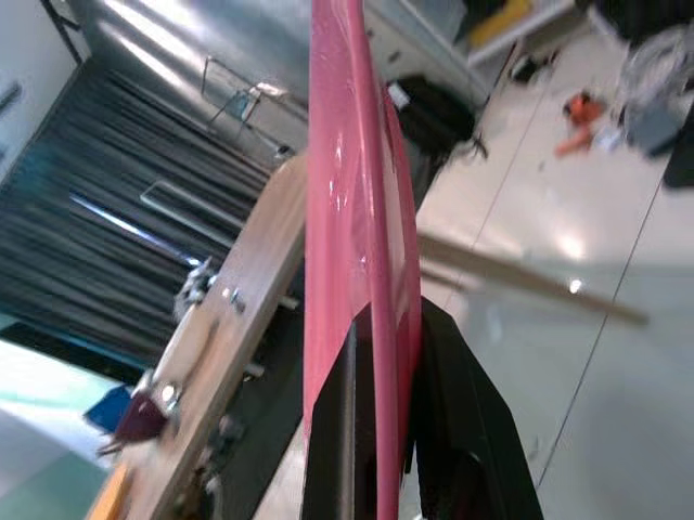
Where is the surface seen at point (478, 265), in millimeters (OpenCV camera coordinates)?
(233, 19, 780)

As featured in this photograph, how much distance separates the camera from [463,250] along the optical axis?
0.78 m

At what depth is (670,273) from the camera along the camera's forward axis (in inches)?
33.75

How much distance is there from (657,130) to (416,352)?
119.3 cm

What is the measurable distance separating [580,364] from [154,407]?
868 mm

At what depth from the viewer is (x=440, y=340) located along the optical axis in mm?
82

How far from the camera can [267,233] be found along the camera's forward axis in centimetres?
88.2

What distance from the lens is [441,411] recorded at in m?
0.07

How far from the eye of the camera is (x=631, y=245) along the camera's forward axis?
95.2cm

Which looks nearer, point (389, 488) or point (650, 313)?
point (389, 488)

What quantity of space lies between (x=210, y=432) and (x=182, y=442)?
0.06m

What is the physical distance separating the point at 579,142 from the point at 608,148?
115mm

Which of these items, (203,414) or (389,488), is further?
(203,414)

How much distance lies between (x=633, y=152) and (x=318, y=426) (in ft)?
4.12

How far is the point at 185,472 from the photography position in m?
0.68

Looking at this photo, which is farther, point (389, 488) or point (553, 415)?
point (553, 415)

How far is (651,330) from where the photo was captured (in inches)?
33.12

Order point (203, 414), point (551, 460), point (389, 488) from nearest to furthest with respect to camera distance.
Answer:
1. point (389, 488)
2. point (203, 414)
3. point (551, 460)

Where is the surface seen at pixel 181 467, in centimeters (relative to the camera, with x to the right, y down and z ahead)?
(-25.6, 32.9, 67.6)

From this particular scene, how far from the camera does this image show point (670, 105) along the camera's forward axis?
1011 millimetres

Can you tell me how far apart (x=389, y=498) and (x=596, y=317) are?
40.62 inches

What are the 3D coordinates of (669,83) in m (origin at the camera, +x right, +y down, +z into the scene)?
(0.776, -0.413, 1.057)

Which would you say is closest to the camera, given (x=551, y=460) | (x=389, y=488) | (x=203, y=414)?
(x=389, y=488)
